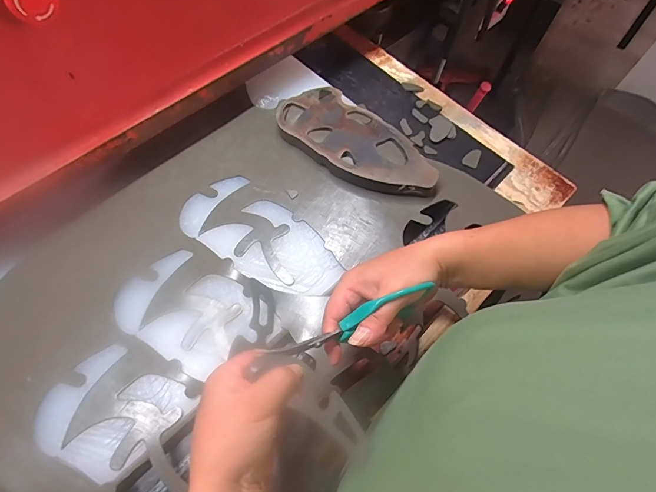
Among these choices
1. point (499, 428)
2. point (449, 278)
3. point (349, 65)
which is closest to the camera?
point (499, 428)

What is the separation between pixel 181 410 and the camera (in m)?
0.389

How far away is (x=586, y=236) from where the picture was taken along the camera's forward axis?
0.337 meters

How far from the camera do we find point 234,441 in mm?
254

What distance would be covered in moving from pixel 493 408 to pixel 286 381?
141mm

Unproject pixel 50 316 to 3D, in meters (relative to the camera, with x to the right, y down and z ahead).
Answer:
(-0.307, 0.079, 0.423)

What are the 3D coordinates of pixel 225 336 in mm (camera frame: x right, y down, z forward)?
(-114, 102, 426)

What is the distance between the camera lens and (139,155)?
52.0 centimetres

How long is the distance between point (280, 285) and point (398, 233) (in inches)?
6.54

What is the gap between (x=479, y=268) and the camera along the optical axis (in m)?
0.342

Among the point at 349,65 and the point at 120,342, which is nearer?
the point at 120,342

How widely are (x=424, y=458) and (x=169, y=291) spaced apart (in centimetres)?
33.1

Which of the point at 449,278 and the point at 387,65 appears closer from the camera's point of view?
the point at 449,278

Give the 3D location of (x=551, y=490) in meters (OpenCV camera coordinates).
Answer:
(0.103, 0.113, 0.172)

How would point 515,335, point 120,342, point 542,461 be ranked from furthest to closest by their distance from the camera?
point 120,342, point 515,335, point 542,461

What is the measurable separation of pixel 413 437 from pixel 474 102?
113.4cm

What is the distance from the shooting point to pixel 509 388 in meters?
0.226

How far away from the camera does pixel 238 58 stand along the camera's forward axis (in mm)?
534

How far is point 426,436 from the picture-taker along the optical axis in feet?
0.799

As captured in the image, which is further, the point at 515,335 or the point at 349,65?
the point at 349,65

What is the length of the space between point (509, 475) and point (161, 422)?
33.0 centimetres

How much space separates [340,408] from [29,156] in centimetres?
41.3

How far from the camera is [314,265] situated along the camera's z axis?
1.552 feet
